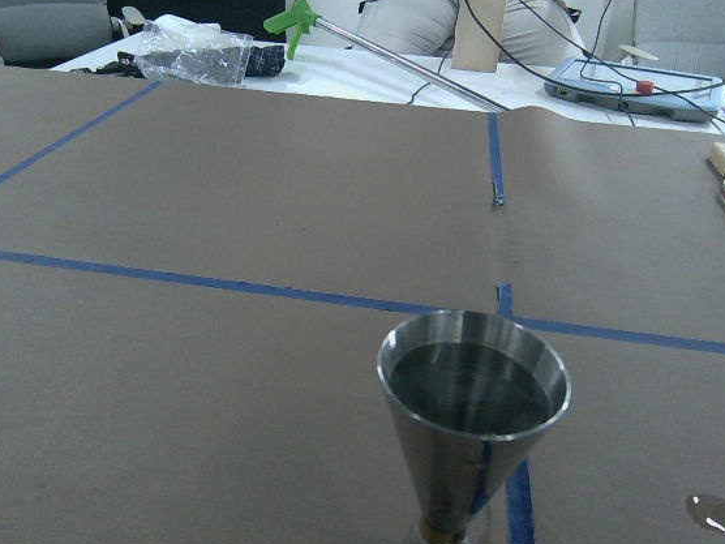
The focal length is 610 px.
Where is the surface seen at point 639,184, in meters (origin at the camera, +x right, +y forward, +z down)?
(0.249, 0.542, -0.079)

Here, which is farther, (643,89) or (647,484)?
(643,89)

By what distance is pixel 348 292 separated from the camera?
1.252ft

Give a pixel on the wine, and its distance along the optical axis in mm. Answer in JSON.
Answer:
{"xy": [475, 388], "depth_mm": 169}

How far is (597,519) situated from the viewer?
9.84 inches

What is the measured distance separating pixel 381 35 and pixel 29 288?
1263mm

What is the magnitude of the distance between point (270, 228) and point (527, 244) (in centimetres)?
18.8

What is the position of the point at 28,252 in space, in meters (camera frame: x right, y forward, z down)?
(-0.223, 0.406, -0.013)

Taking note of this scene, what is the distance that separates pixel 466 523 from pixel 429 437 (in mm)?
47

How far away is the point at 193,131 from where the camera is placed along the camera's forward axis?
607mm

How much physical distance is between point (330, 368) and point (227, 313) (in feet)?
0.25

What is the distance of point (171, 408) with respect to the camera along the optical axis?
11.53 inches

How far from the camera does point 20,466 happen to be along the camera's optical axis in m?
0.26

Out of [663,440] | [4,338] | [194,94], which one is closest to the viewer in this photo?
[663,440]

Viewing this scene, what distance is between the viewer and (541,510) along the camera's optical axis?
25.3 centimetres

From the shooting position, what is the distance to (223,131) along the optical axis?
61.0cm

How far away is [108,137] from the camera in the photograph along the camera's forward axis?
0.58 metres

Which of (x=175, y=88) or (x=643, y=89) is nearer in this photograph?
(x=175, y=88)
